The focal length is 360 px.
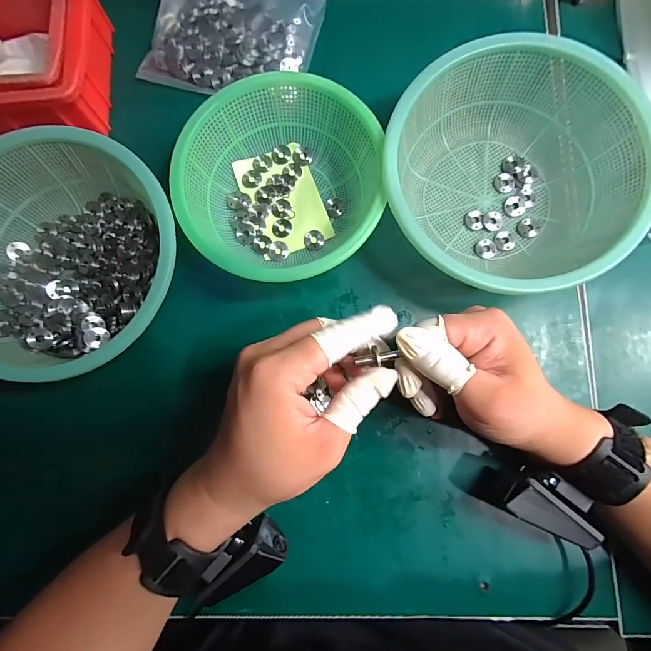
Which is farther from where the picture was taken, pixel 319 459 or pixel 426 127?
pixel 426 127

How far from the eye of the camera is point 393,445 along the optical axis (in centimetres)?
28.8

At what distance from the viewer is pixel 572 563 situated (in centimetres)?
27.1

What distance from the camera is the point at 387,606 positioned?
0.269 m

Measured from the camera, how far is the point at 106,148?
0.267 m

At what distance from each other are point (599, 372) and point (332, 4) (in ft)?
1.344

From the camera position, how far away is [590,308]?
0.309 meters

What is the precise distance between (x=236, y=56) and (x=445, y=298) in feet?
0.939

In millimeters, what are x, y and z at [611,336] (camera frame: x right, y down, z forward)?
(238, 10, 306)

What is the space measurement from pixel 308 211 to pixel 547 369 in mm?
239

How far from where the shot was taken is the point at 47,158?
28.5cm

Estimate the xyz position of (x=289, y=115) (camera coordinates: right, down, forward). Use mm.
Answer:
(-31, -179, 311)

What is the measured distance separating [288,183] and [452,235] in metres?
0.152

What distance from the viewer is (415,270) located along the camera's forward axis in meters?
0.303

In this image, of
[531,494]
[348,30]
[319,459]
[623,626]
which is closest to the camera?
[319,459]

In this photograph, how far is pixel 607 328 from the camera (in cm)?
30.7

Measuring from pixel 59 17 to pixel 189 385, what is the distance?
31.5 cm

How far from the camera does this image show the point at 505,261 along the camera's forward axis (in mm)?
310

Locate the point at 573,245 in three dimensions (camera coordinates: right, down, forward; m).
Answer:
(0.198, -0.064, 0.296)

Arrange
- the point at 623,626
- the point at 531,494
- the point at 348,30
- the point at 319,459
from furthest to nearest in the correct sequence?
the point at 348,30
the point at 623,626
the point at 531,494
the point at 319,459

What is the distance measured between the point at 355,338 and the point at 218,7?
35.4 centimetres

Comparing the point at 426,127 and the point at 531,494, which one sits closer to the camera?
the point at 531,494
